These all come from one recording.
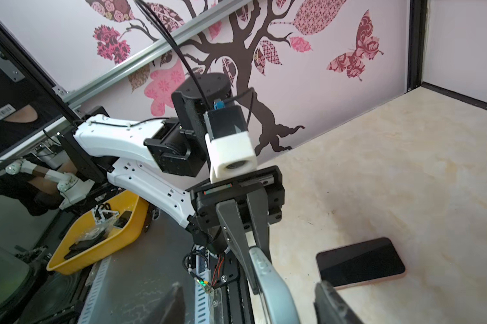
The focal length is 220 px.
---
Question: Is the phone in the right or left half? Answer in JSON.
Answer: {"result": "right"}

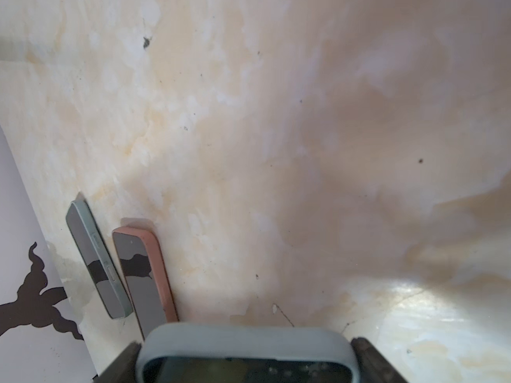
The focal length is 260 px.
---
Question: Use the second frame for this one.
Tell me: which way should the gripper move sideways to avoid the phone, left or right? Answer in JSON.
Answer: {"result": "right"}

